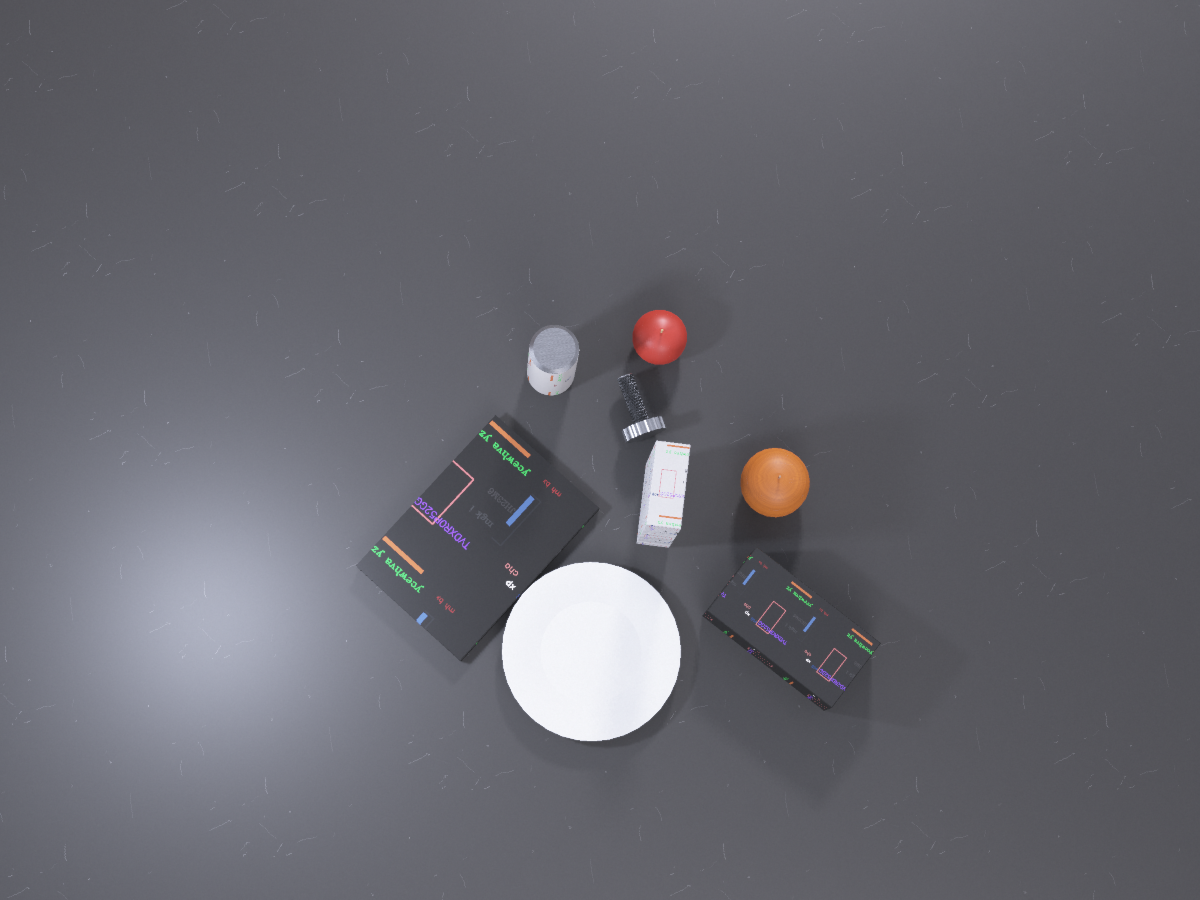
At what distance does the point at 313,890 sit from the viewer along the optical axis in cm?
255.0

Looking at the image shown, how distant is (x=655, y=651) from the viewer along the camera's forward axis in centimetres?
259.9

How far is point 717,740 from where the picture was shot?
2597 mm

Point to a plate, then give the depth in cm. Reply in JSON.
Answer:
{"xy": [591, 651], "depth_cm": 260.2}

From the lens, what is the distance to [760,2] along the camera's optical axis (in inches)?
107.64

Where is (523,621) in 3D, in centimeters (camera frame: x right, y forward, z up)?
(-8.3, 259.4, -18.7)

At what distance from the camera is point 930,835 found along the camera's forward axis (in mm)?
2592

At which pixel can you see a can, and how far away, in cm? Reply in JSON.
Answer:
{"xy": [552, 359], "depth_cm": 251.9}

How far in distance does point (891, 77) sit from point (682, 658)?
0.708 m

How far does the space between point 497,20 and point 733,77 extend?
0.277m

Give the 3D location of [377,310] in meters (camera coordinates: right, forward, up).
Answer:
(-0.248, 2.655, 0.155)

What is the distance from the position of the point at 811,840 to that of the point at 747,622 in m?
0.250

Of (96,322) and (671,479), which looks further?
(96,322)

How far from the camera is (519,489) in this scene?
261.4cm

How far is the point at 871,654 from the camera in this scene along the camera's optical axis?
100.70 inches

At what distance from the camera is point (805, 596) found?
100.96 inches

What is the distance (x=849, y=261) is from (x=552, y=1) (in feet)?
1.480
